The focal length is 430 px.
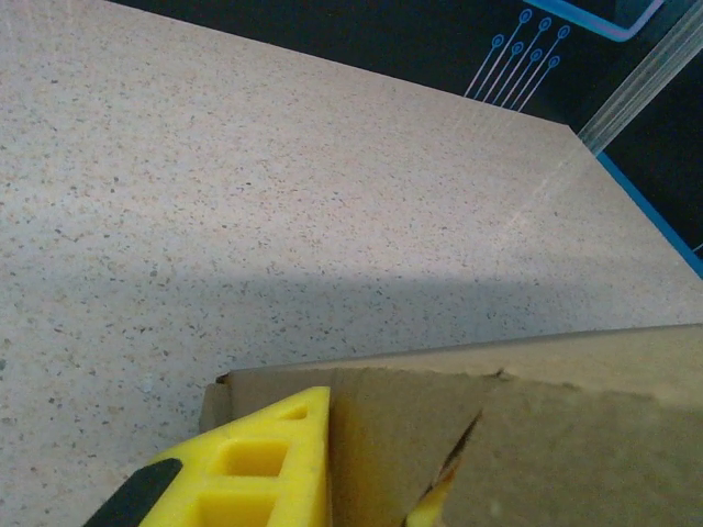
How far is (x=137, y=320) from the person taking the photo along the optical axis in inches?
9.36

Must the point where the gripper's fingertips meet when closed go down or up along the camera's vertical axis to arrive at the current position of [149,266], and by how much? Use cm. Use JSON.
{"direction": "up", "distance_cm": 3.2}

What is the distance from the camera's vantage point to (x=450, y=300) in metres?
0.344

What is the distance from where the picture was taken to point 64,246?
24.9 centimetres

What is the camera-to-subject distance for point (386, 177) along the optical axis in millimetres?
421

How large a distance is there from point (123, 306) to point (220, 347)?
0.058m

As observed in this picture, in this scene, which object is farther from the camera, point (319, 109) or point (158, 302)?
point (319, 109)

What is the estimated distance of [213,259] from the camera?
0.928 ft

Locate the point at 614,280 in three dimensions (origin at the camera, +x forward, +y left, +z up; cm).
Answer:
(46.2, -28.7, -1.9)

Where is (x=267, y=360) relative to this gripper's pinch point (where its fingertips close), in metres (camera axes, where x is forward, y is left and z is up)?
(0.158, 0.051, -0.023)

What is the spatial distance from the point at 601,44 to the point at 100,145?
26.60 inches

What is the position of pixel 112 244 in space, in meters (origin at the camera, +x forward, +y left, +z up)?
(0.262, 0.147, 0.011)

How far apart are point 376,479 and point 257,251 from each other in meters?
0.246

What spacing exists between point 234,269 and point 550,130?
0.612 meters

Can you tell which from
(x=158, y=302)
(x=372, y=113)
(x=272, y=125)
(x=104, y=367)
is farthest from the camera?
(x=372, y=113)

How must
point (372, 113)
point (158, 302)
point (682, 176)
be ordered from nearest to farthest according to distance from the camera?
point (158, 302) → point (372, 113) → point (682, 176)

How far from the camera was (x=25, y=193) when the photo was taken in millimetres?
261

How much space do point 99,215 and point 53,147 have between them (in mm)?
69

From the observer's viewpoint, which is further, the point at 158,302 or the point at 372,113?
the point at 372,113

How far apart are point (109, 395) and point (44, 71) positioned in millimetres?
280

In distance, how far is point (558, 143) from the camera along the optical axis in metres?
0.666

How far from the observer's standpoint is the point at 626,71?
67.3 cm

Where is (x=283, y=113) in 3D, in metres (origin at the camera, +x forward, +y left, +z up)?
(0.424, 0.067, 0.148)

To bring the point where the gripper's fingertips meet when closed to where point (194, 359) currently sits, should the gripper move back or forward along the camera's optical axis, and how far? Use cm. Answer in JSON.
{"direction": "forward", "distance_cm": 14.3}

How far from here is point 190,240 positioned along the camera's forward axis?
0.285 metres

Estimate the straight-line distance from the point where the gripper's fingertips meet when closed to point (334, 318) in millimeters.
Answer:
196

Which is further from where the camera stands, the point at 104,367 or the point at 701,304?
the point at 701,304
